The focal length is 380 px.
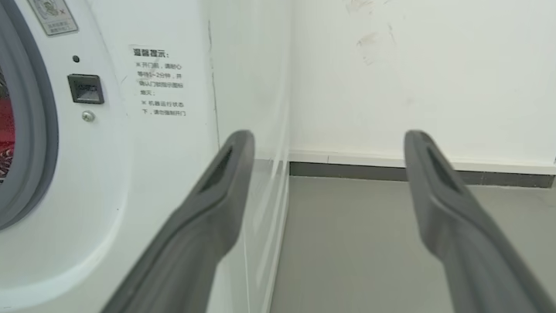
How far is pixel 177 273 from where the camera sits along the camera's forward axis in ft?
0.245

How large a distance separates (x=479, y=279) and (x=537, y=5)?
0.875 m

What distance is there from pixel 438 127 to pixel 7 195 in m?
0.818

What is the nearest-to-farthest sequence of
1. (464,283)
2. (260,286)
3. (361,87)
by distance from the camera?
(464,283)
(260,286)
(361,87)

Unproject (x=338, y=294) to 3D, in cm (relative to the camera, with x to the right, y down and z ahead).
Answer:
(11.0, 25.0, 71.3)

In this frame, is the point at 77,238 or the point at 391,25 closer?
the point at 77,238

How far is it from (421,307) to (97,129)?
0.605 metres

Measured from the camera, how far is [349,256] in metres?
0.788

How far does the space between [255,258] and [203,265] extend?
0.418 meters

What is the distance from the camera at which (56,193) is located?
357 millimetres

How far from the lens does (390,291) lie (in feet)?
2.319

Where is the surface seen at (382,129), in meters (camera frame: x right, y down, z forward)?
(0.255, -0.067, 0.918)

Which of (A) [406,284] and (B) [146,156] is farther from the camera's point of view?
(A) [406,284]

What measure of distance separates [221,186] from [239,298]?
1.126ft

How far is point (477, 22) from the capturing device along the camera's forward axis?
0.748 m

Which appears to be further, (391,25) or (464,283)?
(391,25)

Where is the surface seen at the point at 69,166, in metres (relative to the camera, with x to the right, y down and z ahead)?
(-0.171, 0.007, 0.338)

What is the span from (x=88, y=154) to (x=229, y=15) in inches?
6.32

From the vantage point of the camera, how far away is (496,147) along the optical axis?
888 mm

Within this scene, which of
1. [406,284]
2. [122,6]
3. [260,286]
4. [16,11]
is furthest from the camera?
[406,284]

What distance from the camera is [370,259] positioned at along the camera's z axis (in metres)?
0.777

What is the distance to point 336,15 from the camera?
0.797 m

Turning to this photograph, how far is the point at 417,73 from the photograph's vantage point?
829 mm
